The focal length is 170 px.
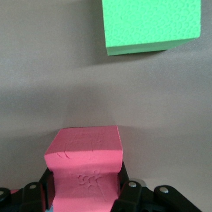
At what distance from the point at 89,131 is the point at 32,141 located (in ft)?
0.234

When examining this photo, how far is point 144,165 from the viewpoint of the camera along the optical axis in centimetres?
19.5

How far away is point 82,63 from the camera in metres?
0.174

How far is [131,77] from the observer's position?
0.176 metres

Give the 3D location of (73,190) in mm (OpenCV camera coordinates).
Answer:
(-26, 67, 133)

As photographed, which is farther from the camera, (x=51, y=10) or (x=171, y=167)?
(x=171, y=167)

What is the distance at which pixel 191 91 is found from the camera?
178 mm

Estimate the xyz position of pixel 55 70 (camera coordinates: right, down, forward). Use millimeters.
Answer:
(-52, -37, 176)

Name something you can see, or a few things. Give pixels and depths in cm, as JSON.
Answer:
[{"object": "small red foam cube", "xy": [84, 174], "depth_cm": 13.1}]

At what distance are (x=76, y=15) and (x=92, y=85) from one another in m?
0.070

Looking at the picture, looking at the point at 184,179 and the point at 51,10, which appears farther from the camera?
the point at 184,179

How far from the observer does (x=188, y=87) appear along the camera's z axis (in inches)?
6.97

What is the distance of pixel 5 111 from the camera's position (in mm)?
185

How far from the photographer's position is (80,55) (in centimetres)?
17.3

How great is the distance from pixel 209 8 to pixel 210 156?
0.491 feet

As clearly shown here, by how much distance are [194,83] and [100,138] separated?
4.34 inches

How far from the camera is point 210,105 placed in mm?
180

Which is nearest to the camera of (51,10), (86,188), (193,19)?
(193,19)
